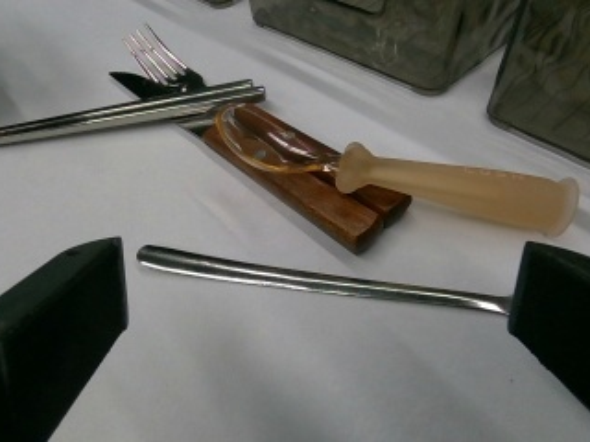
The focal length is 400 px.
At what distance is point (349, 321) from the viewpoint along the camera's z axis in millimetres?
132

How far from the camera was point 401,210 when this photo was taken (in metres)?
0.15

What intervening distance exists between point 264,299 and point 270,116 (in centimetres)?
8.8

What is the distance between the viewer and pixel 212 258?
0.500 feet

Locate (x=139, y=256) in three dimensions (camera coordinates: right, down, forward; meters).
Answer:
(-0.061, 0.014, 0.155)

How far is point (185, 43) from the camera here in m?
0.27

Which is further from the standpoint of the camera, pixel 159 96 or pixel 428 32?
pixel 159 96

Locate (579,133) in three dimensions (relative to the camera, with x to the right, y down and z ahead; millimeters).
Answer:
(111, -34, 160)

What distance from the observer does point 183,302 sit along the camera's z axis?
0.14 m

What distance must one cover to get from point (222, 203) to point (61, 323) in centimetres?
11.0

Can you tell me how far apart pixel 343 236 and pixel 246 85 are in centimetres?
10.2

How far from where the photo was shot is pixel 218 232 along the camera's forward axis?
0.525 ft

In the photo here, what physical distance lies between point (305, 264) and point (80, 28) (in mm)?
284

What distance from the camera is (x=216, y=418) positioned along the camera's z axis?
117mm

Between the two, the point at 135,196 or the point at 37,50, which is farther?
the point at 37,50

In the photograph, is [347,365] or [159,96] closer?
[347,365]

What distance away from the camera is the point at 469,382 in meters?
0.12
